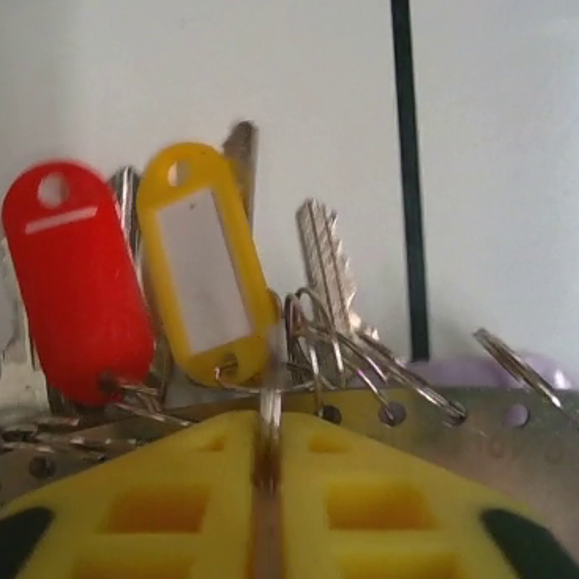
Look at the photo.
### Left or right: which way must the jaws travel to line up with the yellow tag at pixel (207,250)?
Confirmed: left.

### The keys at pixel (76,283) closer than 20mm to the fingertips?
no

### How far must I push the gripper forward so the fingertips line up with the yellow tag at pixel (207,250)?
42mm in the pointing direction.

